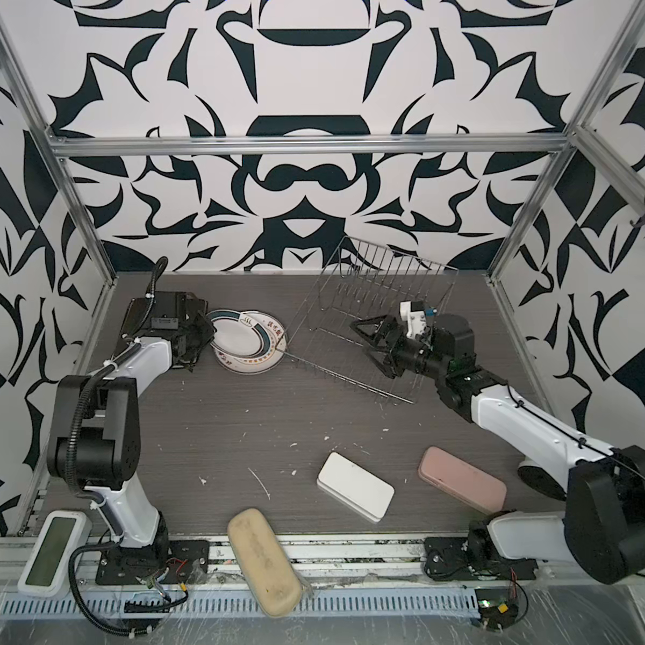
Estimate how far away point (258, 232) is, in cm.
118.6
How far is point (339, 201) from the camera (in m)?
1.109
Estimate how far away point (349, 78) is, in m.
0.868
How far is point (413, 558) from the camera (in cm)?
76.5
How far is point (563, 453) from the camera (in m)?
0.476
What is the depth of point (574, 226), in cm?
95.7
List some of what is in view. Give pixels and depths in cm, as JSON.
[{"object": "slotted cable duct", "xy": [348, 604], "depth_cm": 71.6}, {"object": "small circuit board", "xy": [497, 606], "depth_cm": 71.8}, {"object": "white rectangular case", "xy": [341, 479], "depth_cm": 80.9}, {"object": "beige oblong case", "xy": [267, 568], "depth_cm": 70.9}]
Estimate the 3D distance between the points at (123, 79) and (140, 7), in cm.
14.2
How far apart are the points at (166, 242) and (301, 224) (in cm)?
40.2
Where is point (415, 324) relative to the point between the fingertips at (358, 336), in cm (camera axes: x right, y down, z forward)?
10.4, -2.6, -4.0
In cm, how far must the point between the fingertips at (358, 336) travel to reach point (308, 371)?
20.1
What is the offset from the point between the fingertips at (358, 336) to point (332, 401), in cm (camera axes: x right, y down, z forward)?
-3.7, 16.3, 14.0
